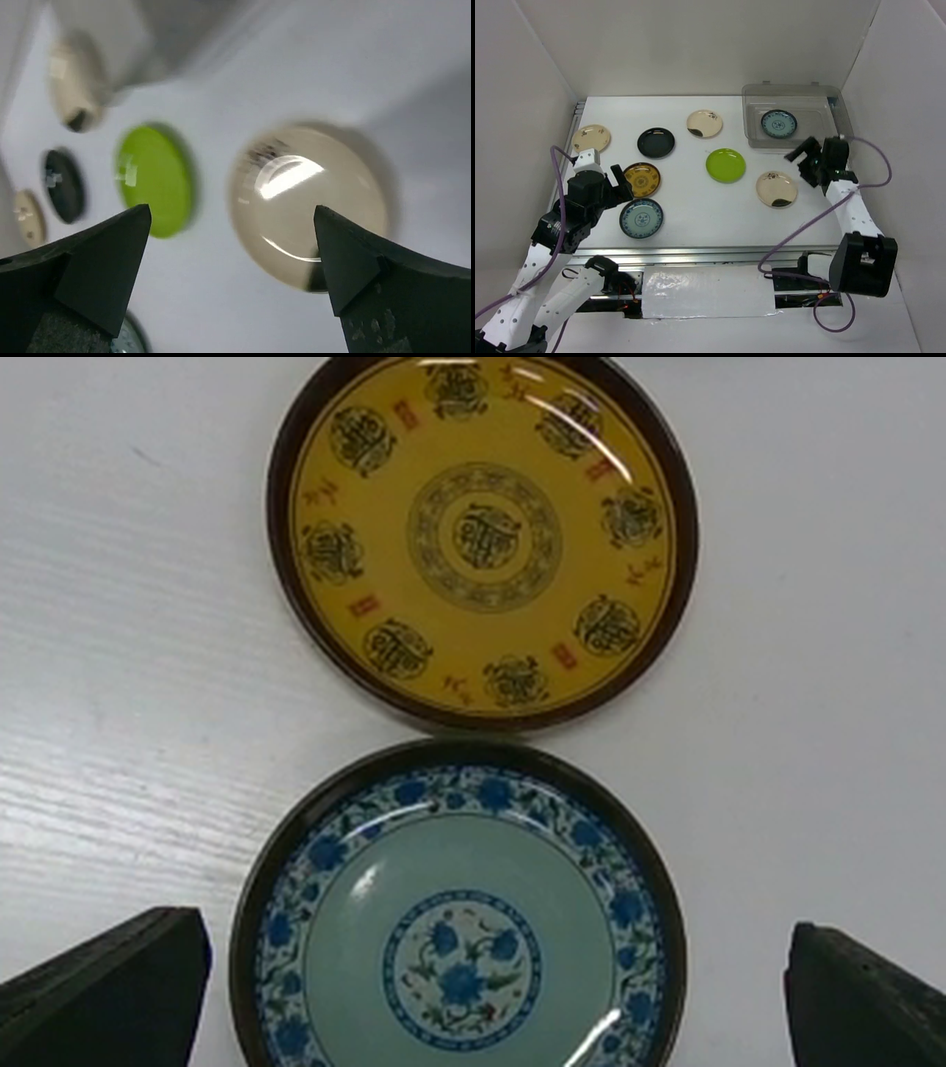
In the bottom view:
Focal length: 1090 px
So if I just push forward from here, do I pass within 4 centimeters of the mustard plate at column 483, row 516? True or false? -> False.
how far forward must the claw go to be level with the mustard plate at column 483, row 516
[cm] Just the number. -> 24.5
